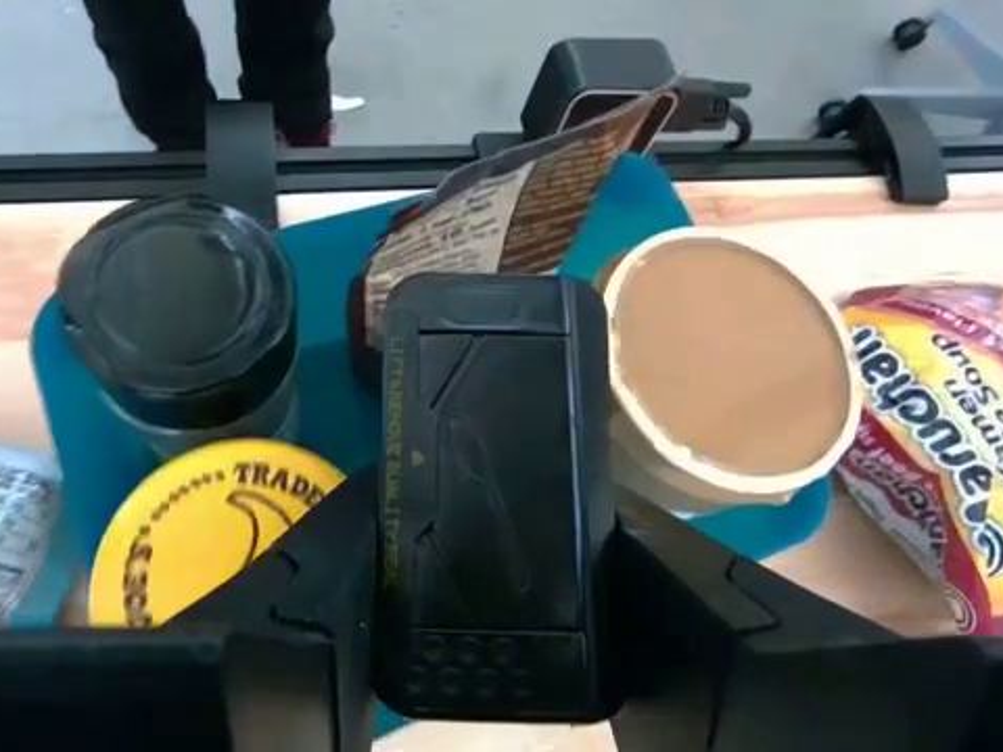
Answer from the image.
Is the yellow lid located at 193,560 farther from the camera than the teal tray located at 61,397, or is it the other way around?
teal tray

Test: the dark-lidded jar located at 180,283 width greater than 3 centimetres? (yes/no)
yes

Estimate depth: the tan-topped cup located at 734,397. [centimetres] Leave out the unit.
13.3

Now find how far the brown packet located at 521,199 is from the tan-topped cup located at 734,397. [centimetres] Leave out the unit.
6.4

